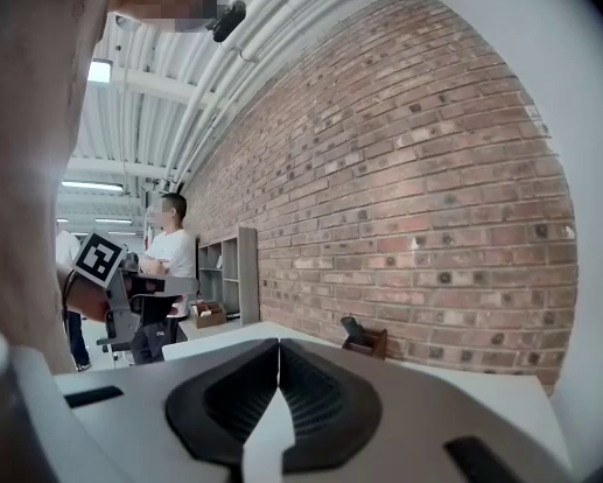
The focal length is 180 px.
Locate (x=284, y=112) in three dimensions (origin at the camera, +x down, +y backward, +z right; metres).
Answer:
(-0.827, -1.003, -0.091)

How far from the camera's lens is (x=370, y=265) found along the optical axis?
0.63m

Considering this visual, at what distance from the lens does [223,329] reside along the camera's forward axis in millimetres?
869

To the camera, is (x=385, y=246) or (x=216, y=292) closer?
(x=385, y=246)

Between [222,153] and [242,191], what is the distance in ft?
2.49

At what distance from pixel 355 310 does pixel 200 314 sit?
87.6cm

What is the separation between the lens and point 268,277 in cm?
102.5

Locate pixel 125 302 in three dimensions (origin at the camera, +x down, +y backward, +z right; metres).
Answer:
(0.083, -0.166, -0.243)

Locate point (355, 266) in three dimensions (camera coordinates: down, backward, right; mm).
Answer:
(94, -669, 207)

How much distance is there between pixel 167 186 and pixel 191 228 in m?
1.27

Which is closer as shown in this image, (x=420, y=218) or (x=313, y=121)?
(x=420, y=218)

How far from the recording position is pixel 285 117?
39.01 inches

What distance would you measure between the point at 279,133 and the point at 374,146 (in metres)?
0.65

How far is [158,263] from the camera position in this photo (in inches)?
33.74

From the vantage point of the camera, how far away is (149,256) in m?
0.97

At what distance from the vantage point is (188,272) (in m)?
1.04

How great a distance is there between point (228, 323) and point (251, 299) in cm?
21.6

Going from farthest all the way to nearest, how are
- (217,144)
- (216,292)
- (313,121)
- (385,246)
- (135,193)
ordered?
(135,193) > (217,144) > (216,292) > (313,121) > (385,246)

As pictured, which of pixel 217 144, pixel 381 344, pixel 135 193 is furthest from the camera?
pixel 135 193

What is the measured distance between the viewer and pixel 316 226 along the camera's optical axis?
805 millimetres

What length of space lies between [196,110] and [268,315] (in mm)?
1927

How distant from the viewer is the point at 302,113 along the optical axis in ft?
2.92

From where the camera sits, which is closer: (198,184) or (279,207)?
(279,207)
